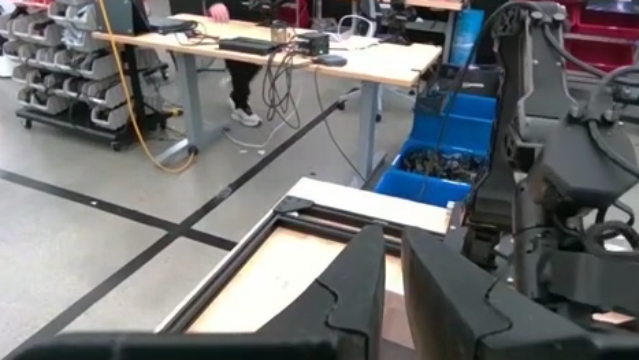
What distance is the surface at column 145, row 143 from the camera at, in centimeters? 311.9 cm from the camera.
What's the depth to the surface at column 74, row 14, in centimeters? 255.4 cm from the camera.
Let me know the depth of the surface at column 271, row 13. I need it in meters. The surface at column 271, row 13 sits about 2.596 m away.
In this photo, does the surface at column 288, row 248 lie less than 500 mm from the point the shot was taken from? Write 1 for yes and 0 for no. 0
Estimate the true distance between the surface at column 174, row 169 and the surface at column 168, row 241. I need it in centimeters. I get 76.1 cm.
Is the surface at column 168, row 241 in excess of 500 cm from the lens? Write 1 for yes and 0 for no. 0
